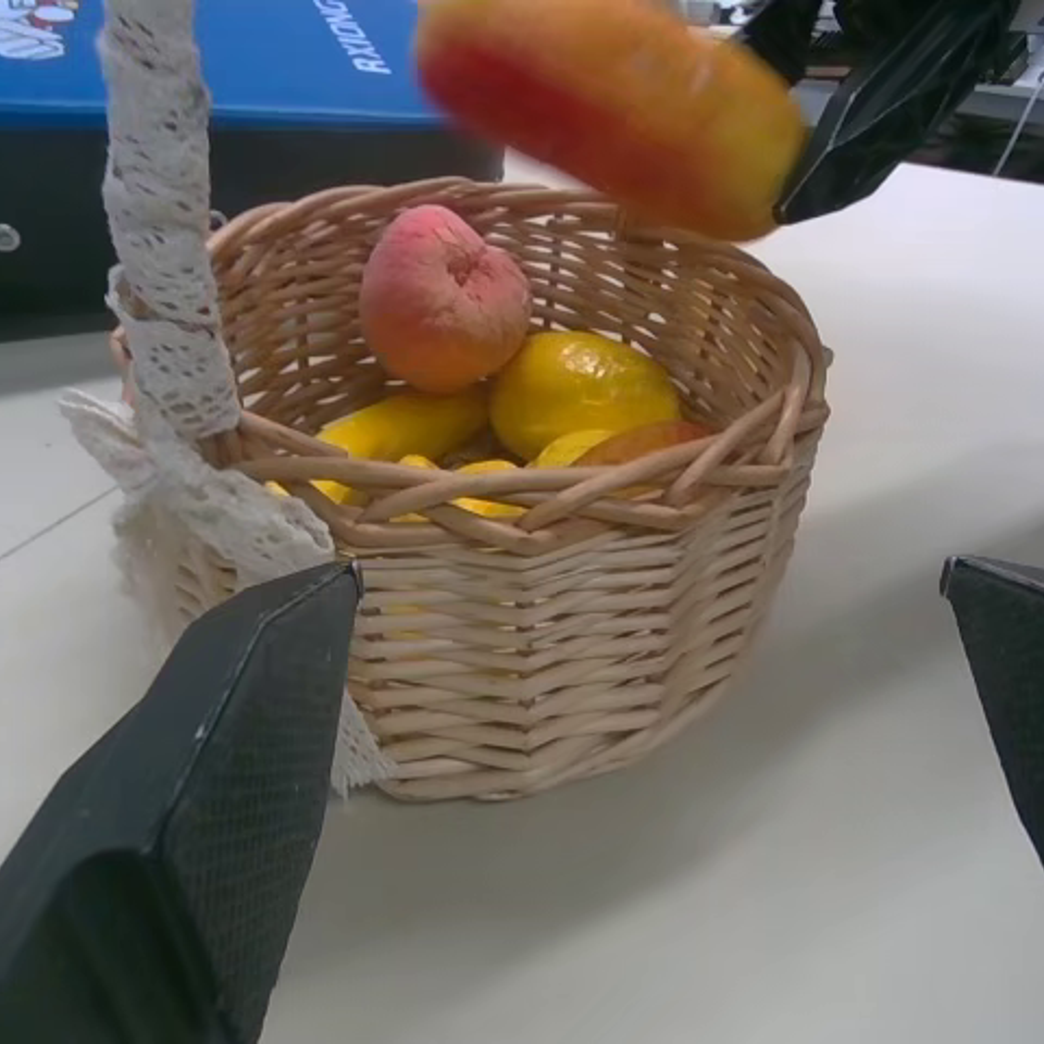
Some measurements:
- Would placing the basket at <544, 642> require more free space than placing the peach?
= yes
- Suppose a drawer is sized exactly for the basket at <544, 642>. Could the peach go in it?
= yes
